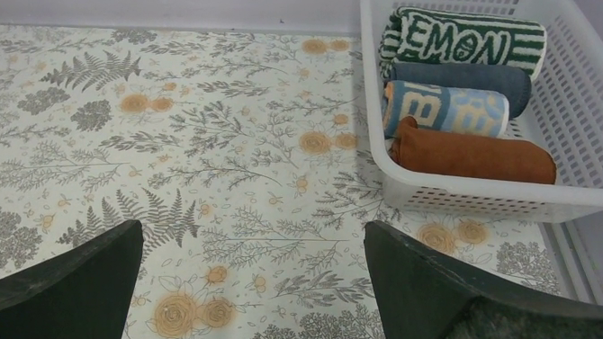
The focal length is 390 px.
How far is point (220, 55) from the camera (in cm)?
61.3
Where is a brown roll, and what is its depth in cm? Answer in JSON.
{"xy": [429, 151], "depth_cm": 37.7}
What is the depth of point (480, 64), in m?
0.480
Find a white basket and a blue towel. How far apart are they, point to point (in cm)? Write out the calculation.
White basket: at (575, 120), depth ≈ 43.1 cm
Blue towel: at (504, 79), depth ≈ 45.8 cm
Offset in the image plane ≈ 8.1 cm
Depth offset = 45.8 − 43.1 = 2.7 cm
Total distance = √(offset in the image plane² + depth offset²) = √(8.1² + 2.7²) = 8.5 cm
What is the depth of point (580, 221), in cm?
42.4
